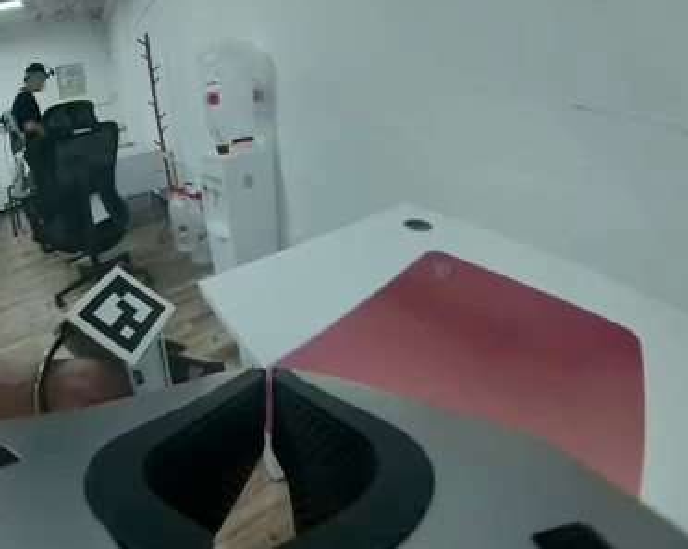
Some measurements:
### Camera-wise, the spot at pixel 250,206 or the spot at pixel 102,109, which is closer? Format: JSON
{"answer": "spot at pixel 250,206"}

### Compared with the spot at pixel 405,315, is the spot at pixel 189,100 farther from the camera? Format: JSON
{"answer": true}

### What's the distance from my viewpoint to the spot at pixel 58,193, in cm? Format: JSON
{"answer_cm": 86}

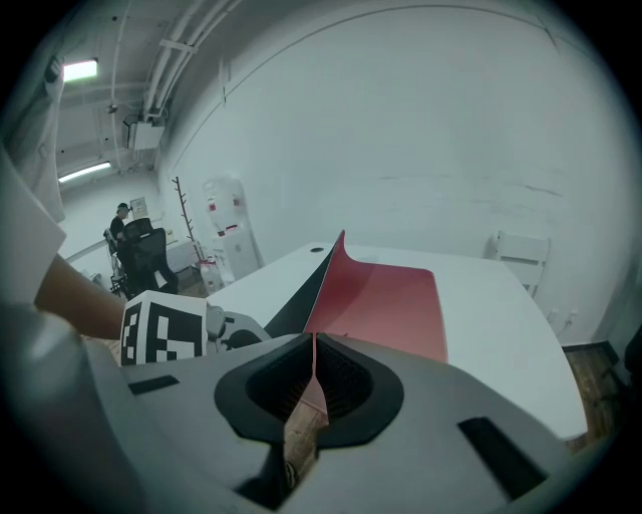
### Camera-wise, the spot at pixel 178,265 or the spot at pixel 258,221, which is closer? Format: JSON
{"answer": "spot at pixel 258,221"}

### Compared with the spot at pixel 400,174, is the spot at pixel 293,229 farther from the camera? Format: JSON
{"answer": true}

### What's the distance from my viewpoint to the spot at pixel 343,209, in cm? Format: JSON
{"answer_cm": 79}

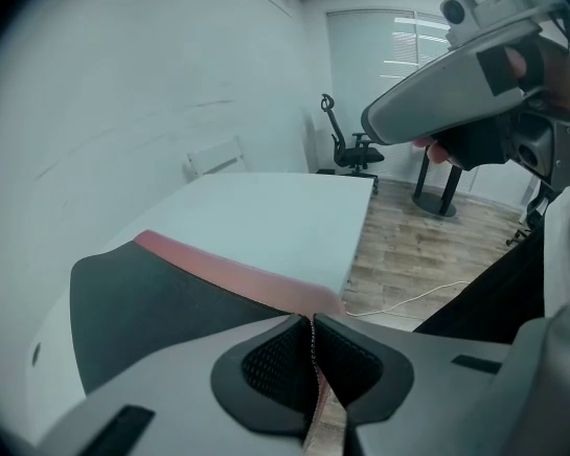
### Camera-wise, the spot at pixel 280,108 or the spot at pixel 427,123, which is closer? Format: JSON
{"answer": "spot at pixel 427,123"}

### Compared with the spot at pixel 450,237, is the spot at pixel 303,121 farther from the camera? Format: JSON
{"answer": true}

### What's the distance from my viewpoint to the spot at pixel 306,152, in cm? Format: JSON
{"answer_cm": 181}

